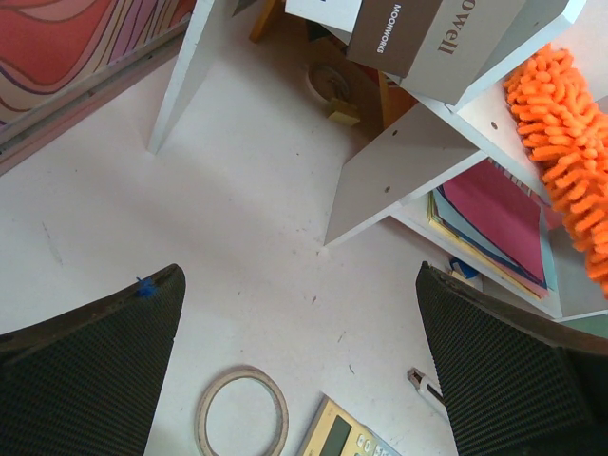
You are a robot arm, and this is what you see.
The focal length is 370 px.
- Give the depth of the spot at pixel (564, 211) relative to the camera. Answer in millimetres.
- Around 311 millimetres.
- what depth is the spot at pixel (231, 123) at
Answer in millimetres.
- I'd estimate 495 millimetres.
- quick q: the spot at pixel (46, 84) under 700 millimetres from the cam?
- yes
